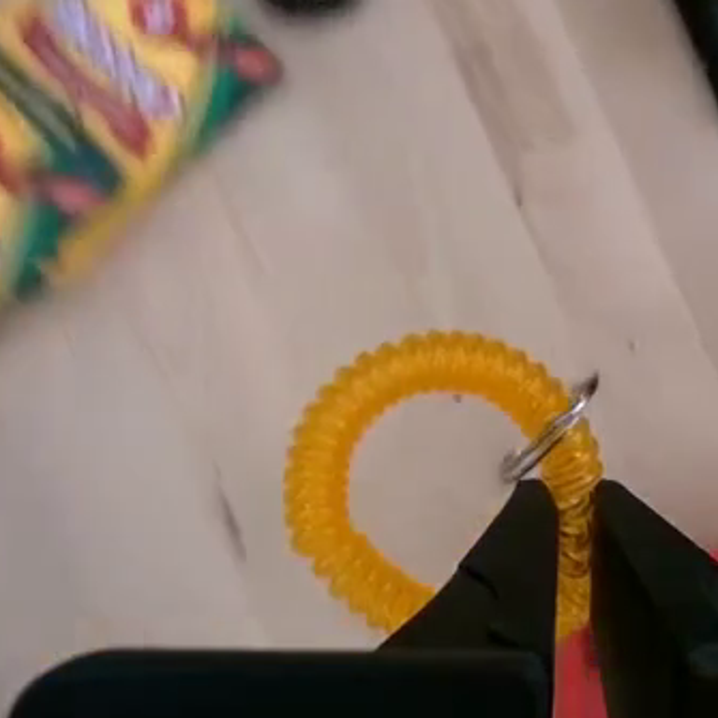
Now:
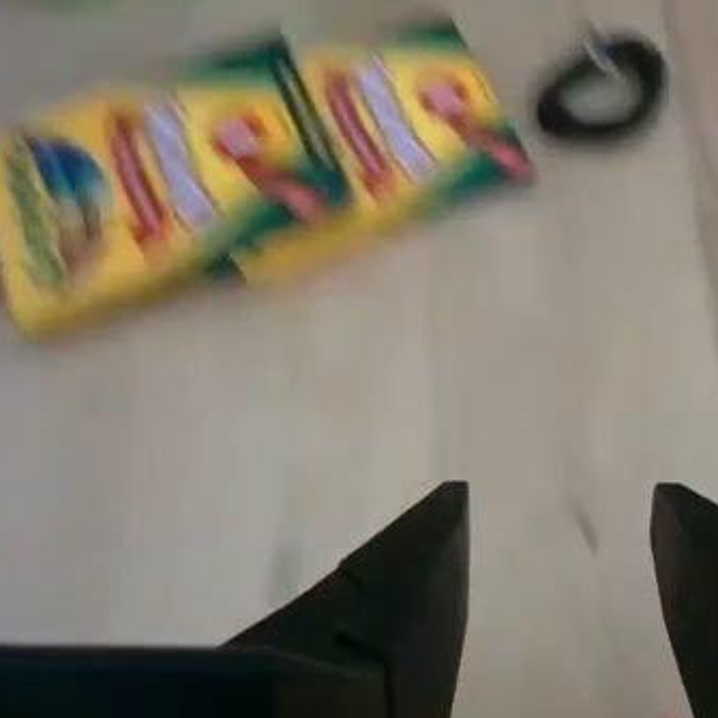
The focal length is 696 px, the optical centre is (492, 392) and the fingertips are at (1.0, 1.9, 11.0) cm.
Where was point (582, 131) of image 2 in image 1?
[315, 1]
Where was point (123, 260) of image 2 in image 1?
out of view
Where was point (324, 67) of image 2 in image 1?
[16, 22]
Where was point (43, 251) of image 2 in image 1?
out of view
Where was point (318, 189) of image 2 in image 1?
[82, 175]
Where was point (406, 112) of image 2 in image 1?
[126, 45]
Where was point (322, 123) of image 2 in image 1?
[47, 95]
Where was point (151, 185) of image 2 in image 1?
out of view
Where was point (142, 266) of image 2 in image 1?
out of view
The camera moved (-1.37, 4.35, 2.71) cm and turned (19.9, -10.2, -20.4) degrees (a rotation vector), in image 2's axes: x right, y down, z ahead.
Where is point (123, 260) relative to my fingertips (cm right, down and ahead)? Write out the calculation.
In image 1: out of view, so can't triangulate
Estimated depth ≈ 21.0 cm
Right of the camera ≈ -11.3 cm
Down from the camera ≈ -4.0 cm
From the fingertips = (right, down, depth) - fingertips = (-11.3, -4.0, 21.0) - (1.0, 1.9, 11.0) = (-12.3, -5.9, 10.0) cm
If I closed now, would that point be between the fingertips? no
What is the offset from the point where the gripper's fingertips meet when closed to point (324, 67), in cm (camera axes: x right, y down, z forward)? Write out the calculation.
In image 1: (16, 22)
Lens distortion: small
Without the rotation = (16, 22) rotated by (-19.9, 10.2, 20.4) degrees = (310, 215)
Disparity in y = 215 - 67 = 148 px
Pixels from centre = 215 - 392 = -177 px
Depth = (focal length × move down - pixels from centre × move ahead) / disparity = (696 × 4.35 - (-177) × 2.71) / 148 = (3027.6 - (-479.67)) / 148 = 3507.27 / 148 = 23.7 cm
Right of the camera ≈ -5.8 cm
Down from the camera ≈ -11.2 cm
From the fingertips = (right, down, depth) - fingertips = (-5.8, -11.2, 23.7) - (1.0, 1.9, 11.0) = (-6.8, -13.1, 12.7) cm
If I closed now, would that point be between the fingertips? no
